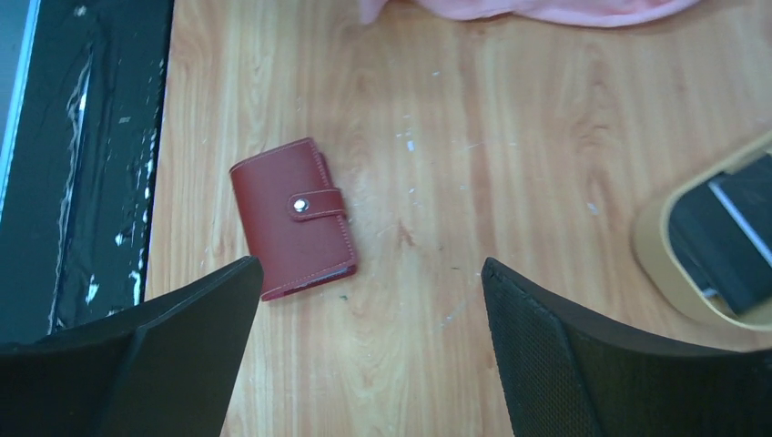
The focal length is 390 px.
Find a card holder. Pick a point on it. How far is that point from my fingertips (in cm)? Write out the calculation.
Where the fingertips would meet: at (366, 267), depth ≈ 14.9 cm
Card holder: at (290, 204), depth ≈ 28.5 cm
Forward = object depth - fingertip depth = 28.5 - 14.9 = 13.6 cm
Right of the fingertips ≈ -6.1 cm
Down from the fingertips ≈ -2.8 cm
Straight-line distance = √(forward² + right² + down²) = √(13.6² + (-6.1)² + (-2.8)²) = 15.2 cm
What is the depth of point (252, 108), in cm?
33.4
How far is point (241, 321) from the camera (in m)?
0.132
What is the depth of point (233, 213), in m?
0.313
